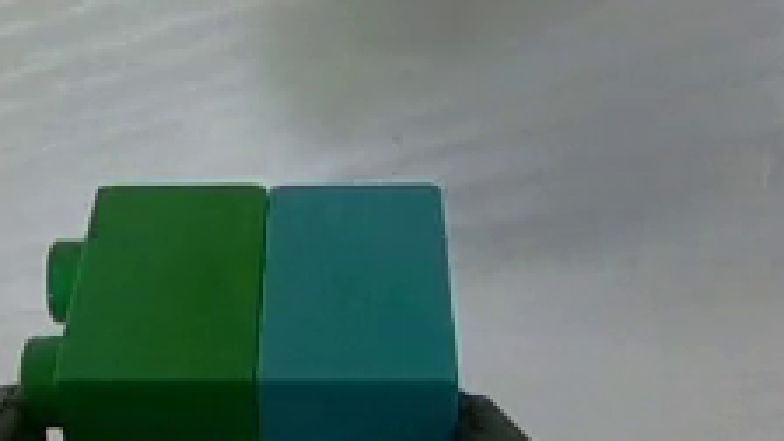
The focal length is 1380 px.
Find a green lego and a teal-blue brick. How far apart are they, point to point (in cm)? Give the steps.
Green lego: at (145, 379), depth ≈ 12.9 cm
Teal-blue brick: at (355, 313), depth ≈ 13.5 cm
Gap across the image ≈ 2.1 cm
Depth gap = 13.5 - 12.9 = 0.6 cm
Total distance = √(gap across the image² + depth gap²) = √(2.1² + 0.6²) = 2.2 cm
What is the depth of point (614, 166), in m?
0.204
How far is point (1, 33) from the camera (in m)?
0.206
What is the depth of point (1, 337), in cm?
23.5
